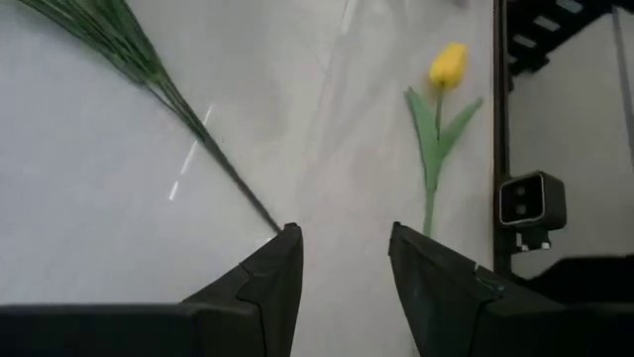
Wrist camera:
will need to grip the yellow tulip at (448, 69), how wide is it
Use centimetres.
Approximately 3.1 cm.
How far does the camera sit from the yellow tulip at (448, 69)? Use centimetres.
It's 31.7 cm away.
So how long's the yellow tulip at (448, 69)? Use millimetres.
Around 46 mm, longest side.
